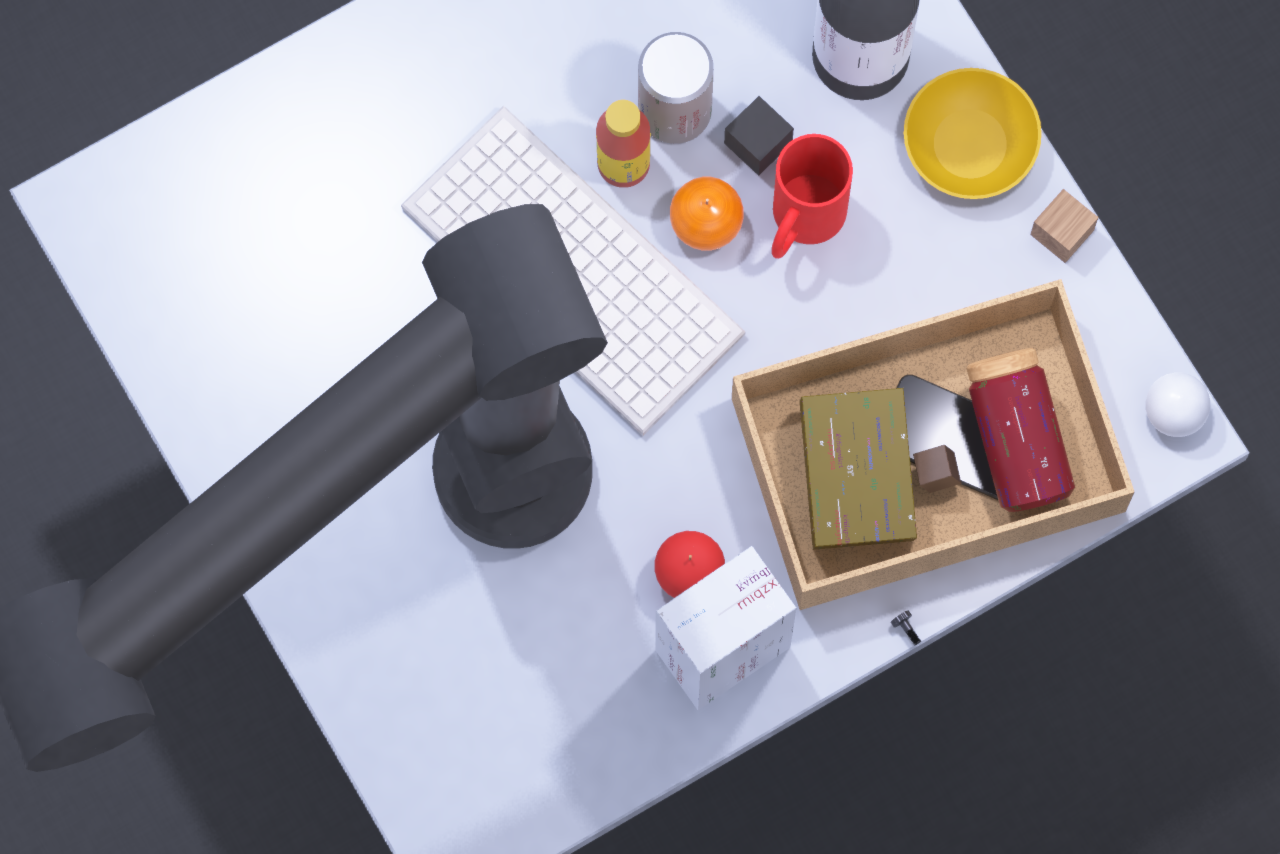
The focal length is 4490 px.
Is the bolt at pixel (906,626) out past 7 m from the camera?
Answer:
No
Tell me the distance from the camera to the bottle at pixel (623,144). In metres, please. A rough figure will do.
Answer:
3.9 m
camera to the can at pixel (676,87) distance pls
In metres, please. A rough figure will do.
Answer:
3.9 m
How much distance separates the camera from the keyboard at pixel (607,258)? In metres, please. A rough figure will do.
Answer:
4.0 m
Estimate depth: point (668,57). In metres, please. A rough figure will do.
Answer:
3.9 m
